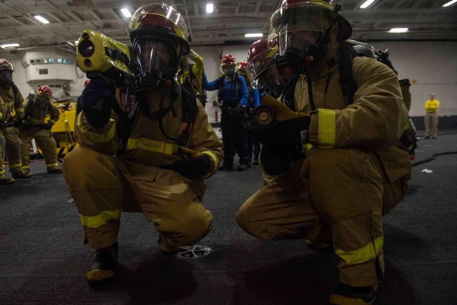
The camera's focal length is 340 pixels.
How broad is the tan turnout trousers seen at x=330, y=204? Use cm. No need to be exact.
48 centimeters
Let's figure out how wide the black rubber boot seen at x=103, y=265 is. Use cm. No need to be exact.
10 centimeters
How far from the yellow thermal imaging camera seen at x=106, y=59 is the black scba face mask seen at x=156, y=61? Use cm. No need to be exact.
26 centimeters
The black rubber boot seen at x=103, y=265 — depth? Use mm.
1459 millimeters
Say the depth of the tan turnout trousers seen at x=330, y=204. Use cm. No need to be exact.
125 centimeters
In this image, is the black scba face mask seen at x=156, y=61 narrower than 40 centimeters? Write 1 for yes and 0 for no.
1
